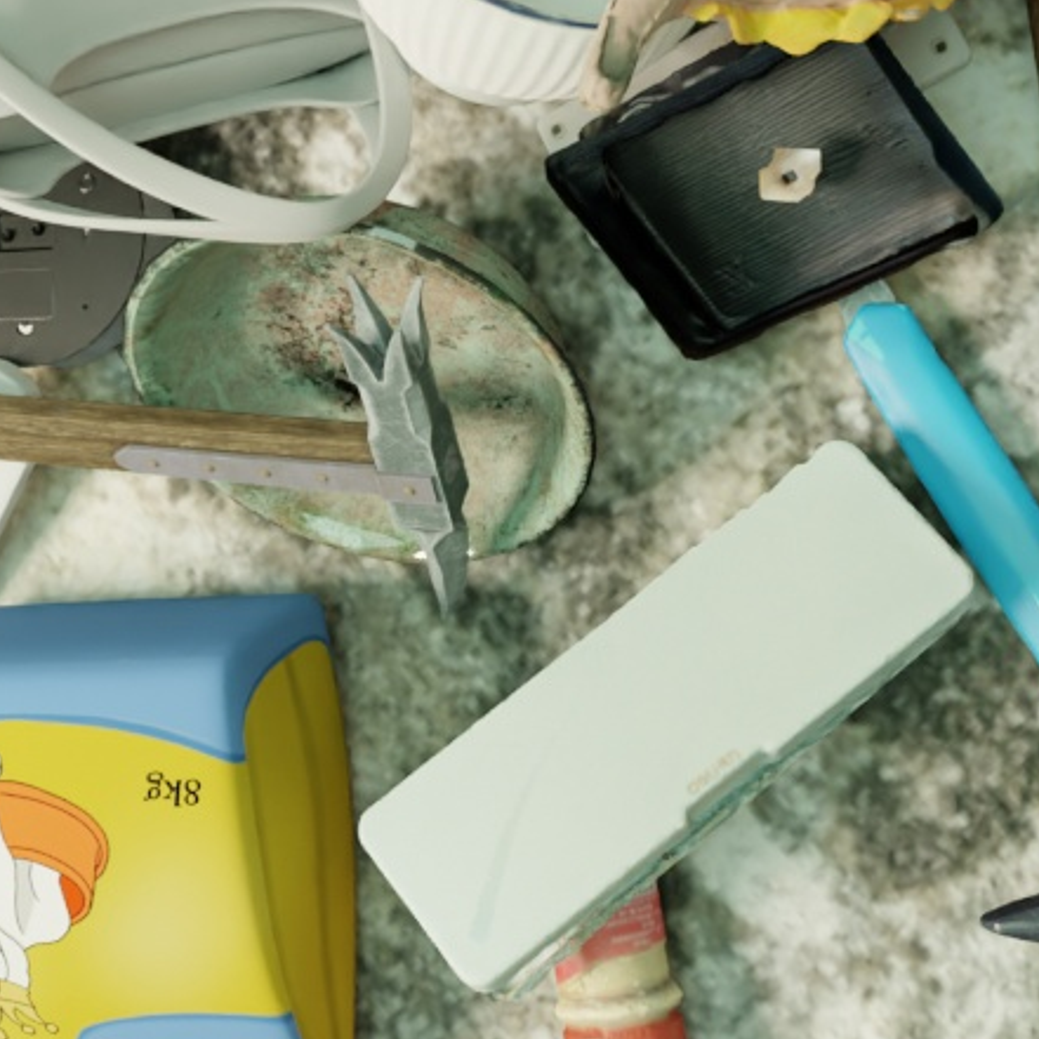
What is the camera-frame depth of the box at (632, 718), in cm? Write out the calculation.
Opposite edges: (419, 923), (925, 517)
Actual size across the view ≈ 20.0 cm
Size in the image = √((925 − 419)² + (923 − 517)²) = 649 px
Focal length ≈ 2160 px
Depth = focal length × actual size / size in the image = 2160 × 20.0 / 649 = 66.6 cm
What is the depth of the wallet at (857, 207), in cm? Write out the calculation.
Opposite edges: (613, 265), (922, 91)
Actual size across the view ≈ 11.0 cm
Size in the image = √((922 − 613)² + (265 − 91)²) = 355 px
Depth = focal length × actual size / size in the image = 2160 × 11.0 / 355 = 66.9 cm
